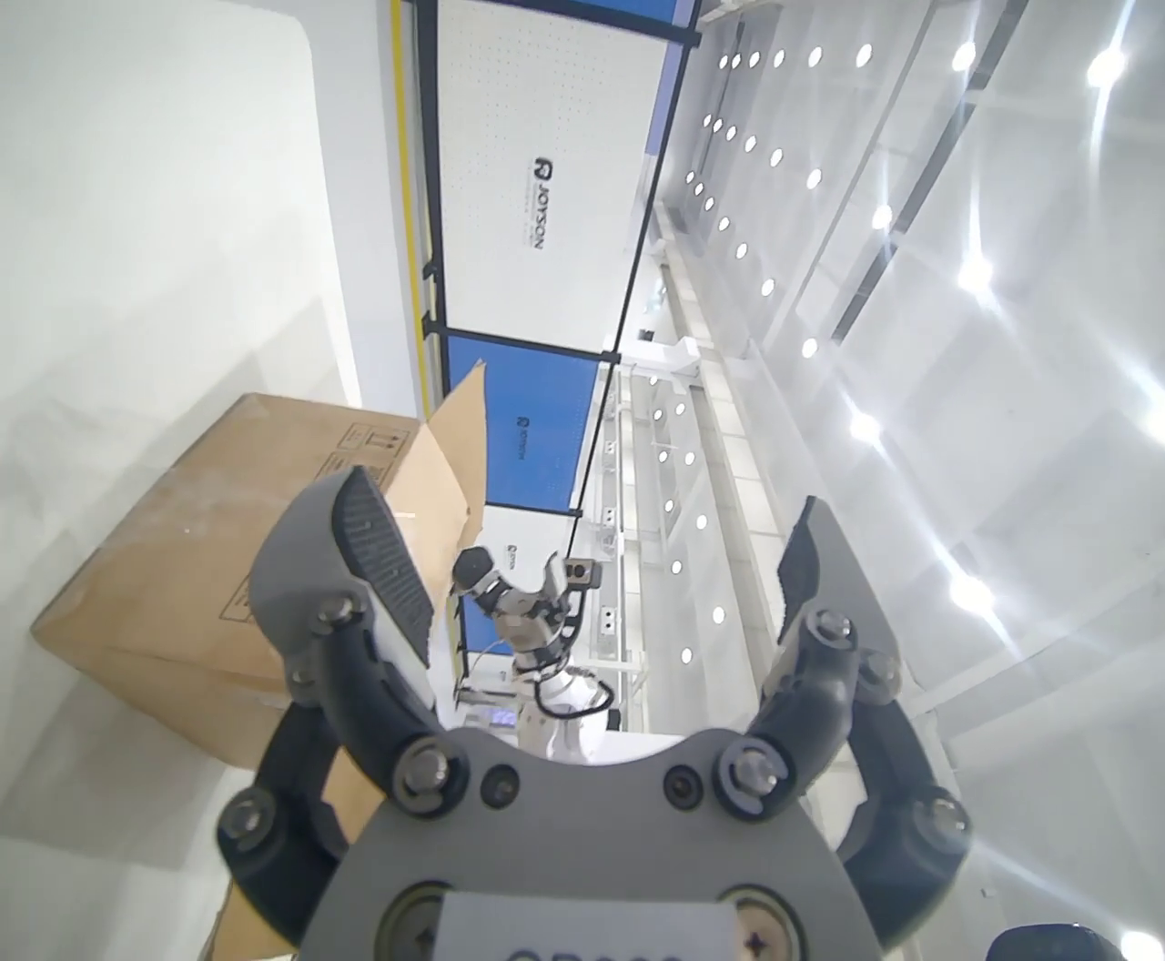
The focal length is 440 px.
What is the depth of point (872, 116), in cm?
436.8
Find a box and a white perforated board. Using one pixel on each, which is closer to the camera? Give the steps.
Box: at (156, 619), depth ~ 22.8 cm
White perforated board: at (528, 85), depth ~ 179.5 cm
Comparison: 22.8 < 179.5
Closer to the camera: box
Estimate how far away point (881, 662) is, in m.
0.077
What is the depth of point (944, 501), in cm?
377.2
